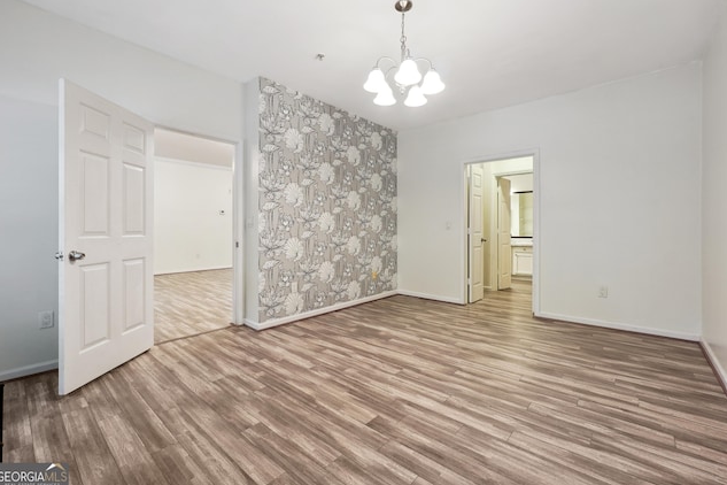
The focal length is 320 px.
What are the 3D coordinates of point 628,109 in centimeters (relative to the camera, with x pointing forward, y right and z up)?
(337, 283, 141)

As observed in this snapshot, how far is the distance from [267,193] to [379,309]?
2.14m

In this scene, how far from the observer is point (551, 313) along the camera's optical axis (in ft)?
12.8

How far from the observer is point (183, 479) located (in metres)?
1.37

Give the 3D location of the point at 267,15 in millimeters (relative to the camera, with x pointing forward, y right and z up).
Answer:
(2414, -736, 1734)

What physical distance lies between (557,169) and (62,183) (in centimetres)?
468

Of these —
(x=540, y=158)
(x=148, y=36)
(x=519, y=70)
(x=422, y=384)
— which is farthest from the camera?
(x=540, y=158)

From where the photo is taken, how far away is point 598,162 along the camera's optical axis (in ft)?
11.7

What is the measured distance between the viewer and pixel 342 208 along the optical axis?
4.42 meters

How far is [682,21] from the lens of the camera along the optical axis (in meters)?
2.45

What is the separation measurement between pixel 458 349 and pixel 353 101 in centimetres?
321

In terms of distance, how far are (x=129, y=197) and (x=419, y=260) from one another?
12.7 ft

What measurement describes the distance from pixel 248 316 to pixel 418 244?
2814 millimetres

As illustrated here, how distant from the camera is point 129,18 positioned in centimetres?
245

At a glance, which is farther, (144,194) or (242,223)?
(242,223)

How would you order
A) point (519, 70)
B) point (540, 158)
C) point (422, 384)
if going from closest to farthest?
point (422, 384), point (519, 70), point (540, 158)

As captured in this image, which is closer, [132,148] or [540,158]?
[132,148]

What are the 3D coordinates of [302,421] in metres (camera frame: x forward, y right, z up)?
(1.81, -0.35, -1.02)

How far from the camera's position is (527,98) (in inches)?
153

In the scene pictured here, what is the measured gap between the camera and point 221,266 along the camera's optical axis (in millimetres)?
8653

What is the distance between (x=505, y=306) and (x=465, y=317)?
1006 millimetres

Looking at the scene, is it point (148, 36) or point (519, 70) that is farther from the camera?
point (519, 70)

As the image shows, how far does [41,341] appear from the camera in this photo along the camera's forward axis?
2411 mm
